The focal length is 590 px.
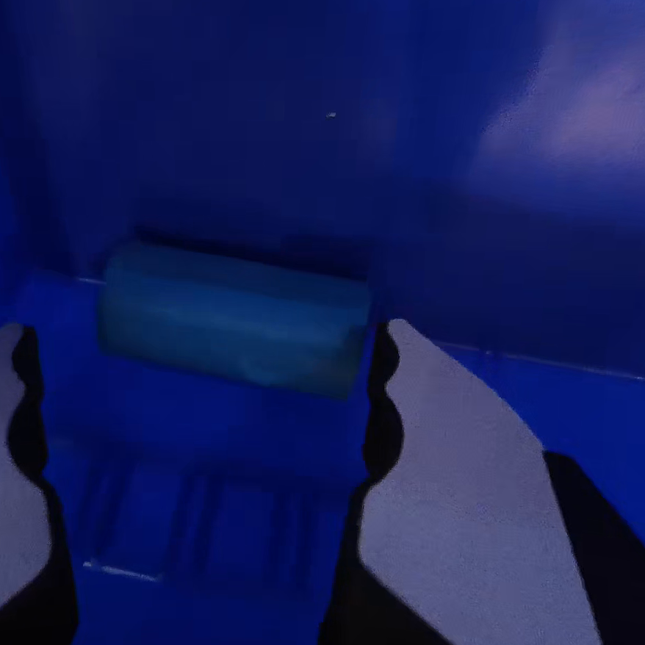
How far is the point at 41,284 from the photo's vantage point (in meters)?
0.156

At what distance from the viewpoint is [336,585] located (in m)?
0.078

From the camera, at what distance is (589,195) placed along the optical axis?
130mm

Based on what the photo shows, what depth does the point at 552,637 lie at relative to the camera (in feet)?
0.220

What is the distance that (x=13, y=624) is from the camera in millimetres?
58

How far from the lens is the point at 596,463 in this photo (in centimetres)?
16.2

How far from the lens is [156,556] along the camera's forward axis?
0.421ft

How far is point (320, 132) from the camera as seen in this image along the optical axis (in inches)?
4.76
